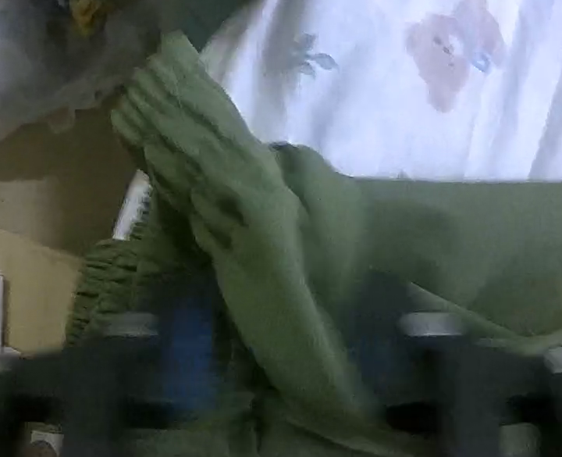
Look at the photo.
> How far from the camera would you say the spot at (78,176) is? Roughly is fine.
roughly 595 millimetres
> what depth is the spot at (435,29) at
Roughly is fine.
roughly 186 millimetres
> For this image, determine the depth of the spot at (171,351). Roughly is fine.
roughly 83 millimetres
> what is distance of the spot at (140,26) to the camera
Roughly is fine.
roughly 539 millimetres
